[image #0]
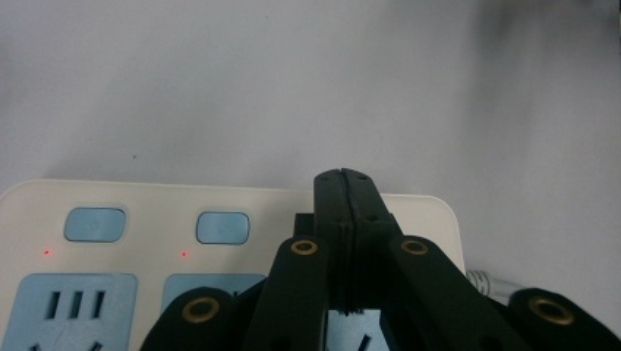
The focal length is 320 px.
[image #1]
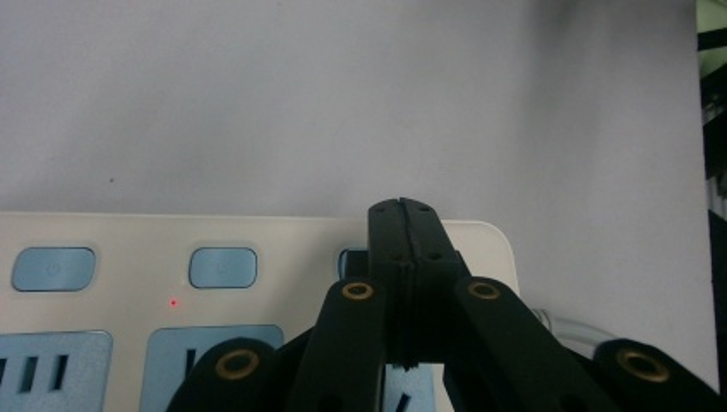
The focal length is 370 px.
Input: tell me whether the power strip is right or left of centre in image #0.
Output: Left.
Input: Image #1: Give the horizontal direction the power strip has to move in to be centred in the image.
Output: Right.
